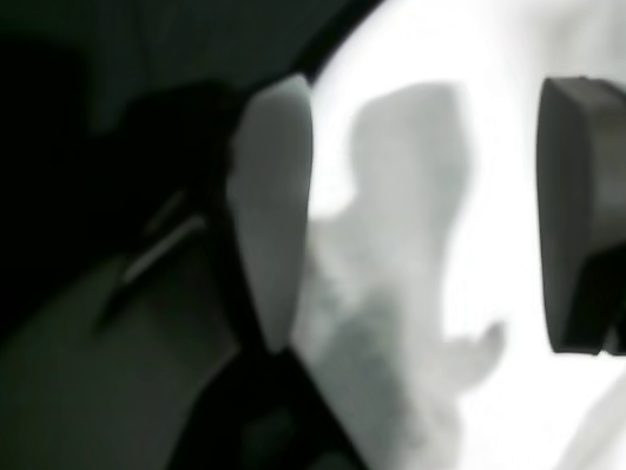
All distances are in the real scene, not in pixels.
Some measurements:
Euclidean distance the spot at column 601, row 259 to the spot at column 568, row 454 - 10 cm
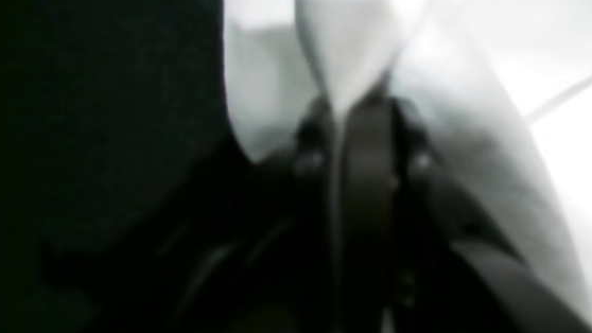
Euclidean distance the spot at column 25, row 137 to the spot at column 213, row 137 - 6 cm
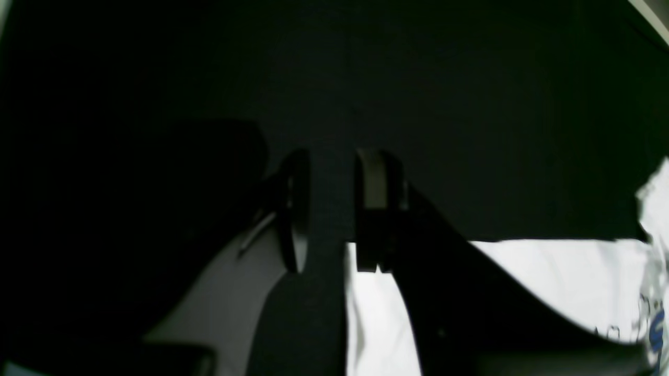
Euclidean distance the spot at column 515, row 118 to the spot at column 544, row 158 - 6 cm
